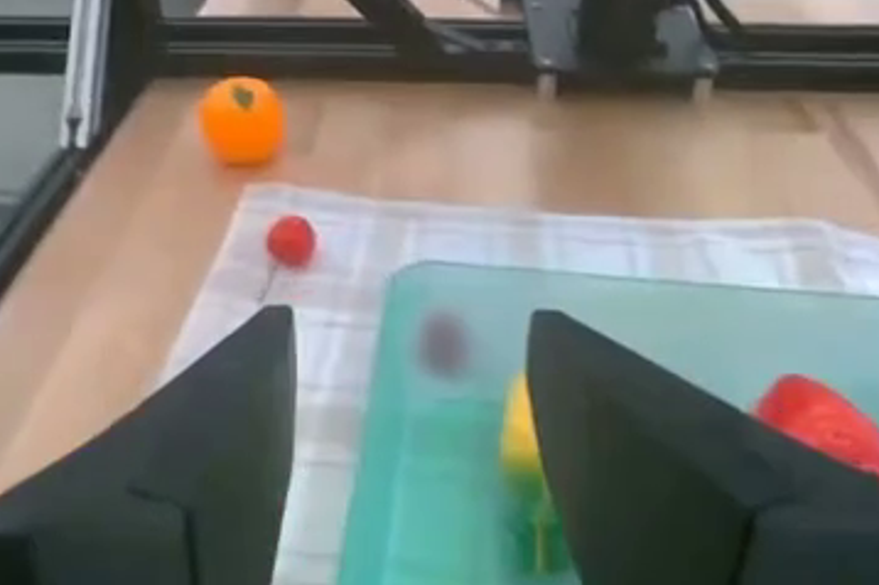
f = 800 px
> which way does the orange fruit at (239,106) need to move to get to the small dark bumpy fruit at (440,347)? left or right?
Right
> Is the orange fruit at (239,106) narrow enough for a parallel gripper with a 4.2 inches stroke?
Yes
> What depth direction, closer to the camera or farther from it, takes the small dark bumpy fruit at (440,347) to the orange fruit at (239,106)?
Farther
> If the robot picked up the small dark bumpy fruit at (440,347) and carried it over to the orange fruit at (239,106), would it move up or down in the image?
Up
